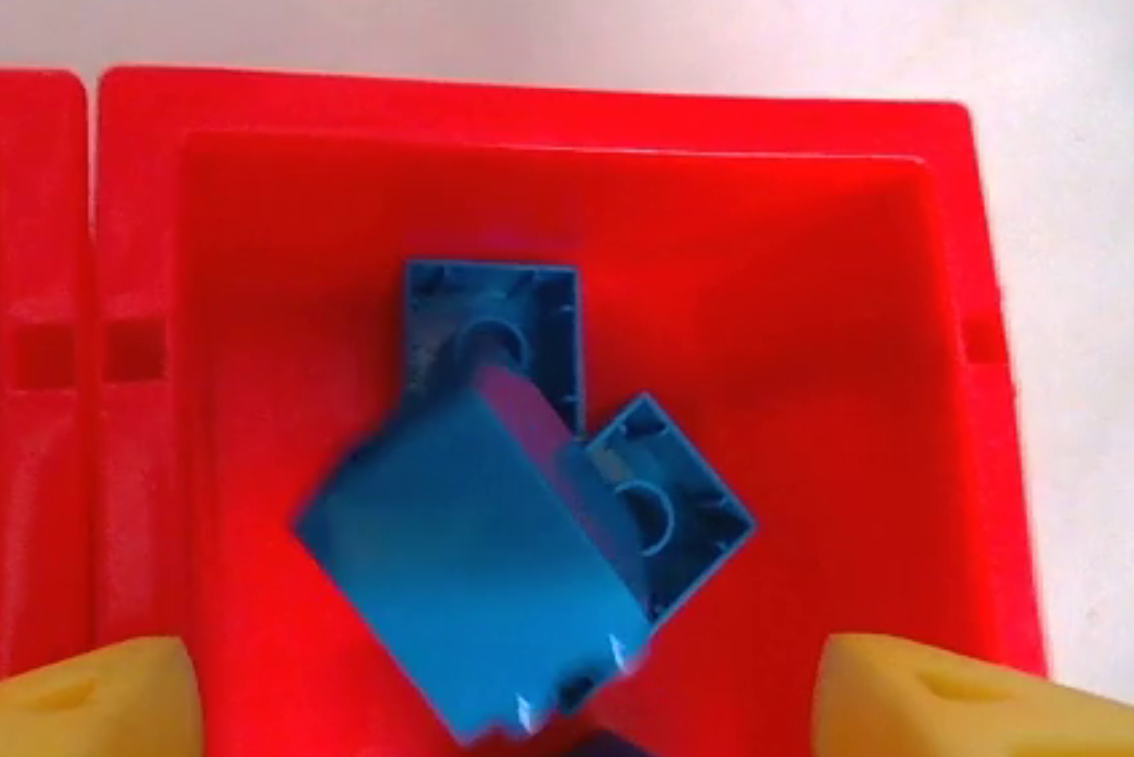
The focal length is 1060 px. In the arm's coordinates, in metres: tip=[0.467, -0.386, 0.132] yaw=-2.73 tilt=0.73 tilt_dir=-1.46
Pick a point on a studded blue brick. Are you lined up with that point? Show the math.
Studded blue brick: pixel (472, 530)
Going straight down, the gripper lands at: (433, 659)
Offset right in the picture ~ 0.004 m
Offset up in the picture ~ 0.016 m
Picture right, in the arm's axes = (cos(yaw), sin(yaw)) = (cos(-2.73), sin(-2.73)) = (-0.916, -0.400)
Picture up, in the arm's axes = (-sin(yaw), cos(yaw)) = (0.400, -0.916)
Move = offset right * picture right + offset up * picture up = 0.004 * (-0.916, -0.400) + 0.016 * (0.400, -0.916) = (0.003, -0.016) m
Goal = tip + move = (0.467, -0.386) + (0.003, -0.016) = (0.470, -0.402) m
Distance to move = sqrt(0.003**2 + (-0.016)**2) = 0.016 m
Lined up (within 0.02 m)? 0.016 < 0.02, so yes
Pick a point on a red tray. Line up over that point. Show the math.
Red tray: pixel (782, 255)
Going straight down, the gripper lands at: (433, 659)
Offset right in the picture ~ 0.067 m
Offset up in the picture ~ 0.063 m
Picture right, in the arm's axes = (cos(yaw), sin(yaw)) = (cos(-2.73), sin(-2.73)) = (-0.916, -0.400)
Picture up, in the arm's axes = (-sin(yaw), cos(yaw)) = (0.400, -0.916)
Move = offset right * picture right + offset up * picture up = 0.067 * (-0.916, -0.400) + 0.063 * (0.400, -0.916) = (-0.036, -0.085) m
Goal = tip + move = (0.467, -0.386) + (-0.036, -0.085) = (0.431, -0.471) m
Distance to move = sqrt((-0.036)**2 + (-0.085)**2) = 0.092 m
Lined up before moving (within 0.02 m)? 0.092 >= 0.02, so no
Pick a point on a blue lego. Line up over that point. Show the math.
Blue lego: pixel (691, 522)
Going straight down, the gripper lands at: (433, 659)
Offset right in the picture ~ 0.056 m
Offset up in the picture ~ 0.018 m
Picture right, in the arm's axes = (cos(yaw), sin(yaw)) = (cos(-2.73), sin(-2.73)) = (-0.916, -0.400)
Picture up, in the arm's axes = (-sin(yaw), cos(yaw)) = (0.400, -0.916)
Move = offset right * picture right + offset up * picture up = 0.056 * (-0.916, -0.400) + 0.018 * (0.400, -0.916) = (-0.044, -0.039) m
Goal = tip + move = (0.467, -0.386) + (-0.044, -0.039) = (0.423, -0.425) m
Distance to move = sqrt((-0.044)**2 + (-0.039)**2) = 0.059 m
Lined up before moving (within 0.02 m)? 0.059 >= 0.02, so no
